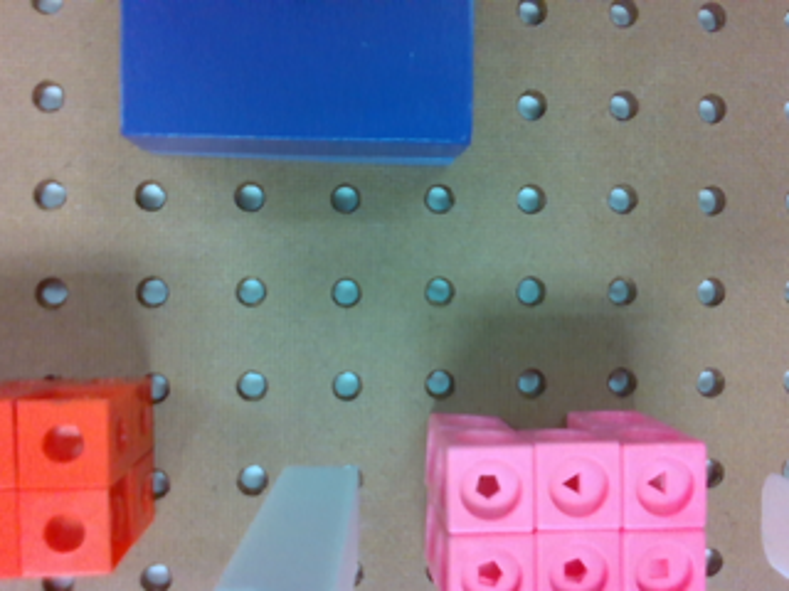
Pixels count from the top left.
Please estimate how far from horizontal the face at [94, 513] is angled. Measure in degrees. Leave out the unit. 3
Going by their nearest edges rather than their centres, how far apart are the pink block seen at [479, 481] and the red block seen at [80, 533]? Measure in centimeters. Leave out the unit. 7.0
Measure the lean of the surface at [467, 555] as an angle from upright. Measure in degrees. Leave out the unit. 82
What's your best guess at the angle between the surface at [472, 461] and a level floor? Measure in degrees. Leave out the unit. 7
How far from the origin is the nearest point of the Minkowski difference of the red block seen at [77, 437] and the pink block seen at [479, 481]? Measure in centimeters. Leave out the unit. 7.0
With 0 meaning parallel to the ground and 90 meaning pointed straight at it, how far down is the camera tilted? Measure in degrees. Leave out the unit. 85
